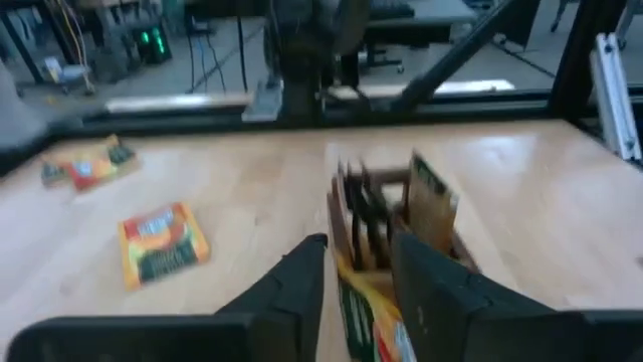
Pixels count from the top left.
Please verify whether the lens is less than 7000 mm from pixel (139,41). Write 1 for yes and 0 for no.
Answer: 1
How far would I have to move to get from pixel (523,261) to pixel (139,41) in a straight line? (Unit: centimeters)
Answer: 511.6 cm
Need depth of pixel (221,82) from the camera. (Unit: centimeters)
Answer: 333.6 cm
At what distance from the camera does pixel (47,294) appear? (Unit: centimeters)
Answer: 24.4 cm
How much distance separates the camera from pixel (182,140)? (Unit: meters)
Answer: 0.450 m
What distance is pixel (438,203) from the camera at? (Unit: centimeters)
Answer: 17.8 cm
